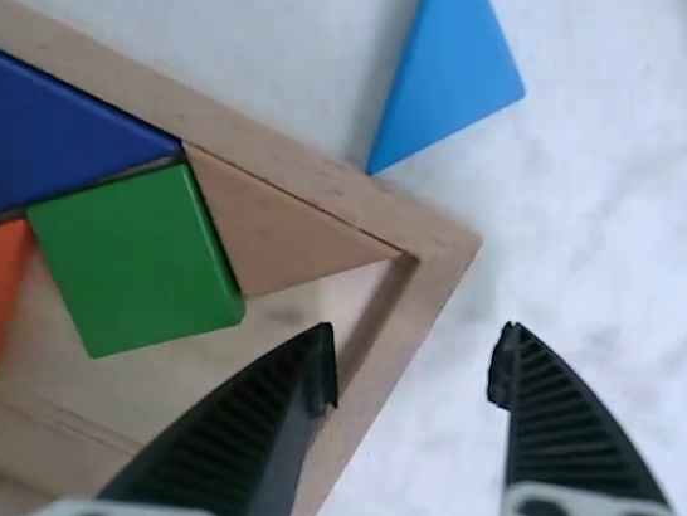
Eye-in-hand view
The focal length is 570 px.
Please report the distance between the lens and the spot at pixel (89, 330).
a) 5.0 inches
b) 8.6 inches
a) 5.0 inches
Please report the distance between the lens and the spot at pixel (97, 282).
a) 4.9 inches
b) 7.8 inches
c) 19.7 inches
d) 12.4 inches
a) 4.9 inches
Please report the distance between the lens and the spot at pixel (453, 115).
a) 4.4 inches
b) 2.5 inches
a) 4.4 inches
Please report the distance between the lens and the spot at pixel (256, 473).
a) 3.4 inches
b) 1.6 inches
c) 0.7 inches
d) 7.3 inches
a) 3.4 inches
Please report the distance between the lens and the spot at pixel (457, 173).
a) 9.5 inches
b) 5.0 inches
b) 5.0 inches
Please report the distance between the lens and the spot at pixel (281, 30).
a) 4.7 inches
b) 26.3 inches
c) 8.4 inches
d) 14.8 inches
a) 4.7 inches
